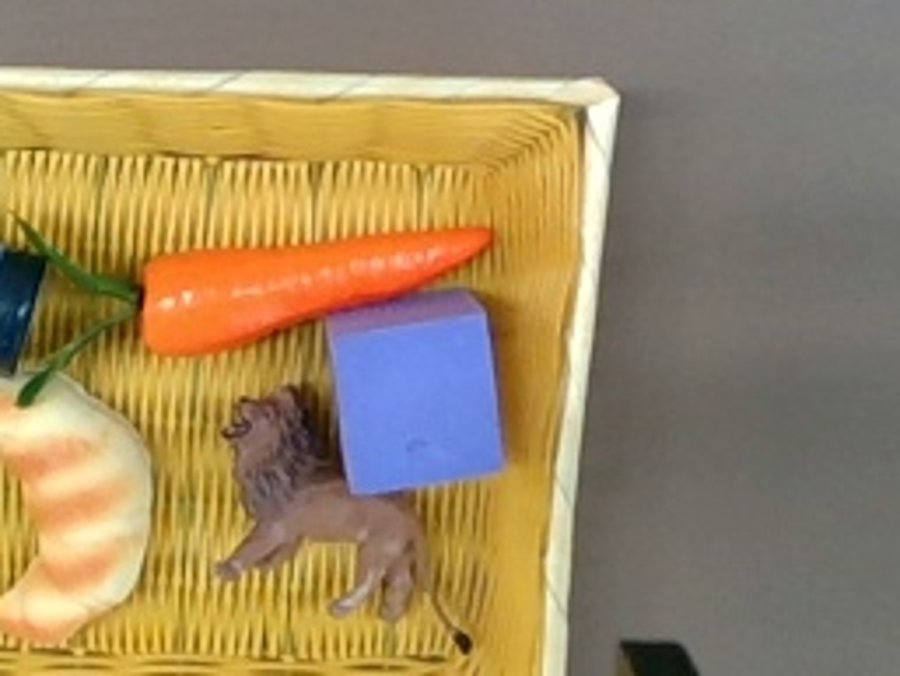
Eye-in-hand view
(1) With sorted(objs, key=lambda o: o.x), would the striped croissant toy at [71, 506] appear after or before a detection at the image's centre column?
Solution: Before.
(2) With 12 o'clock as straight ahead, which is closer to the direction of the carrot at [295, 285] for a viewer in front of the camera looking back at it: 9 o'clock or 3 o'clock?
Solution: 3 o'clock.
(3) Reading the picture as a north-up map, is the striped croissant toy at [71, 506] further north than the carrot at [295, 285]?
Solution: No.
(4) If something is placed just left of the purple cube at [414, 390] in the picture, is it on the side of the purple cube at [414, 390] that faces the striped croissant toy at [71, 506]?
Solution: Yes.
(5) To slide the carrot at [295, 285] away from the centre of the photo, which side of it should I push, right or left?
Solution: Right.
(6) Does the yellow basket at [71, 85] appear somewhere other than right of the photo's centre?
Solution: Yes.
